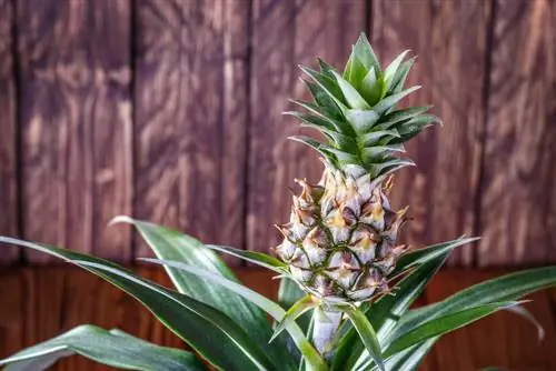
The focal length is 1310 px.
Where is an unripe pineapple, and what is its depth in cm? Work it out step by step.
Position in the image: (351, 179)
Edge pixels: (331, 303), (367, 41)
Apparent span = √((367 − 331)² + (303 − 41)²) = 264 px
Real span ≈ 15.1 cm
Distance from the camera = focal length × real span ÷ apparent span = 1310 × 15.1 ÷ 264 = 74.9 cm
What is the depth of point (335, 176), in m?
0.76
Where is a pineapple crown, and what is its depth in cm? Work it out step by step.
Position in the image: (361, 112)
Edge pixels: (320, 59), (399, 168)
Apparent span = √((399 − 320)² + (168 − 59)²) = 135 px
Real span ≈ 7.7 cm
Distance from the camera = focal length × real span ÷ apparent span = 1310 × 7.7 ÷ 135 = 74.7 cm
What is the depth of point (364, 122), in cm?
74.0
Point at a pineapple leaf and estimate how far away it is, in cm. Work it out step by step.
Position in the image: (444, 326)
Edge pixels: (385, 352), (518, 302)
Apparent span = √((518 − 385)² + (352 − 302)²) = 142 px
Real span ≈ 8.1 cm
Distance from the camera = focal length × real span ÷ apparent span = 1310 × 8.1 ÷ 142 = 74.7 cm
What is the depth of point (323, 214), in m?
0.75
